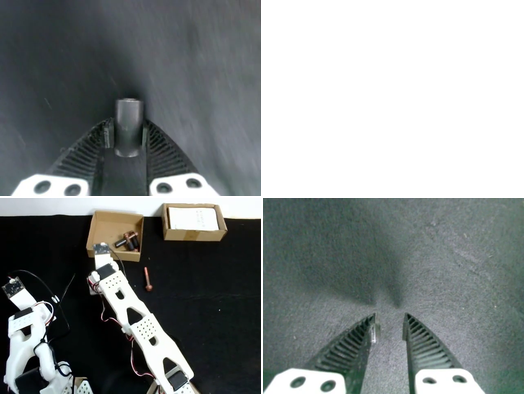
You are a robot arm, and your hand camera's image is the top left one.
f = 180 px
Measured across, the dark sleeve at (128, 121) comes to 2cm.
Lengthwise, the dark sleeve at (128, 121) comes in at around 4cm.
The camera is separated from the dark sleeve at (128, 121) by 12cm.
